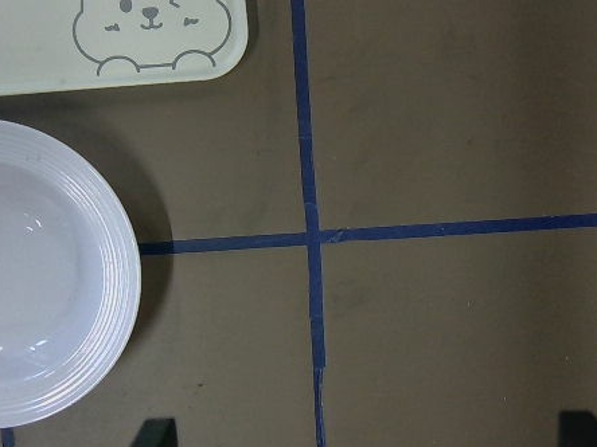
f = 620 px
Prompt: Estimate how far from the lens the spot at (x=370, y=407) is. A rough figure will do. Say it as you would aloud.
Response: fifty centimetres

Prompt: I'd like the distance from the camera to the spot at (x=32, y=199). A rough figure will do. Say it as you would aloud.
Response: forty-seven centimetres

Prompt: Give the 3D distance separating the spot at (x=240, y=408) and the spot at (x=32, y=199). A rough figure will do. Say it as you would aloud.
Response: twenty-two centimetres

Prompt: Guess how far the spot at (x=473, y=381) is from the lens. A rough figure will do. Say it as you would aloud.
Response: forty-nine centimetres

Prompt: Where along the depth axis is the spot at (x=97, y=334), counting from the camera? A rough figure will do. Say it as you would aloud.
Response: forty-seven centimetres

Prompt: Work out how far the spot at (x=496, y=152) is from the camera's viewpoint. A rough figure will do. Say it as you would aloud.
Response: forty-seven centimetres

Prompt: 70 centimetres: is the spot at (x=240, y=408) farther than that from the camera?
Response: no

